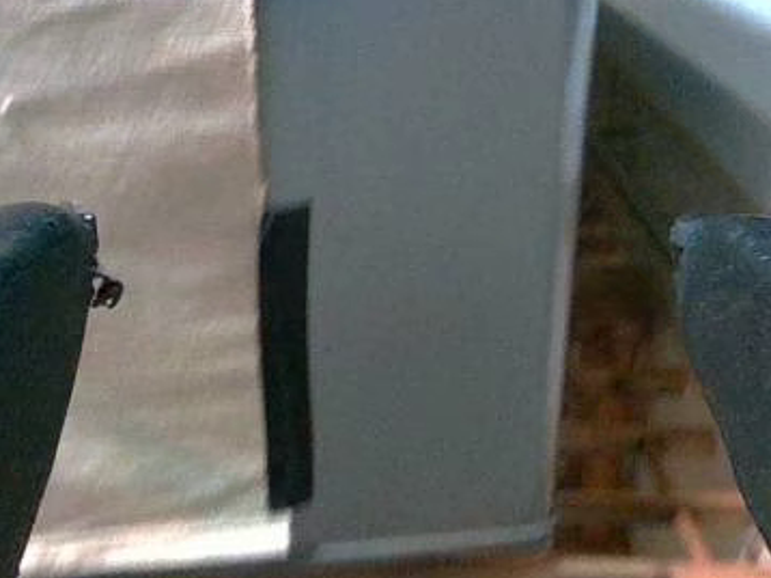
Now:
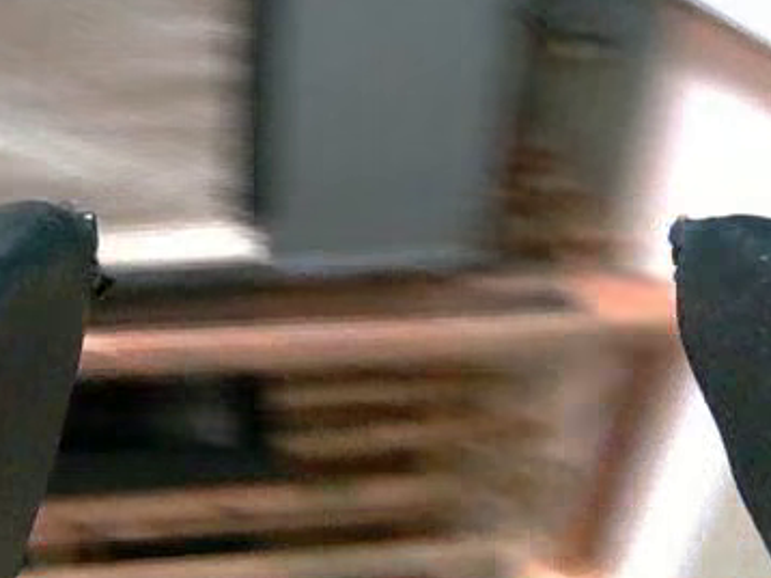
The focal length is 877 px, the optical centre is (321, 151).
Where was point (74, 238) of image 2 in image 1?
on the gripper
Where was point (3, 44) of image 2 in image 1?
hidden
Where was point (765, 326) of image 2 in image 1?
on the gripper
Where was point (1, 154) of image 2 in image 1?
hidden
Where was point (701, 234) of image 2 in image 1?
on the gripper
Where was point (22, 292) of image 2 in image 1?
on the gripper
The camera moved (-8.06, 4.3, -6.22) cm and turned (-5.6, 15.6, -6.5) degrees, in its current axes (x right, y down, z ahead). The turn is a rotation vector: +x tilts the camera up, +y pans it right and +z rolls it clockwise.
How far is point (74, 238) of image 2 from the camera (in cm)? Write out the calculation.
Match in image 1: it moves with the camera, so can't triangulate
Depth by eye ≈ 9.2 cm
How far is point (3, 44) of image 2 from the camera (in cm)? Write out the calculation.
Match in image 1: hidden, so can't triangulate
Depth by eye ≈ 30.5 cm
